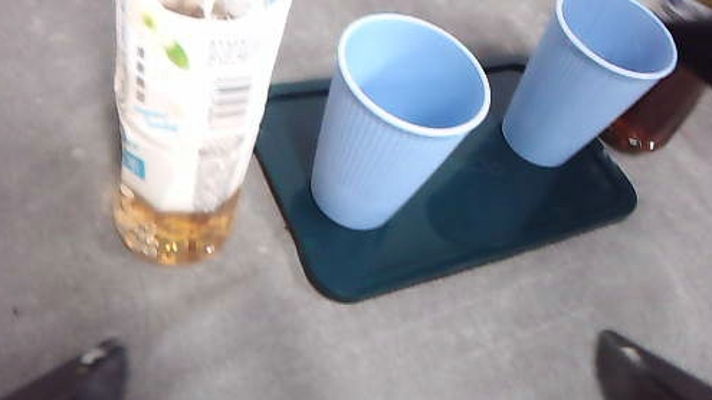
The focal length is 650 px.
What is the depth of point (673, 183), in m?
0.53
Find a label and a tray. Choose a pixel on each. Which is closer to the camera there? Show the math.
Label: pixel (190, 84), depth ≈ 24.4 cm
Tray: pixel (491, 206), depth ≈ 44.9 cm
Depths: 24.4 < 44.9
Answer: label
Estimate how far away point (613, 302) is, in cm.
43.6
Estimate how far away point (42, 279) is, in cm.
33.1
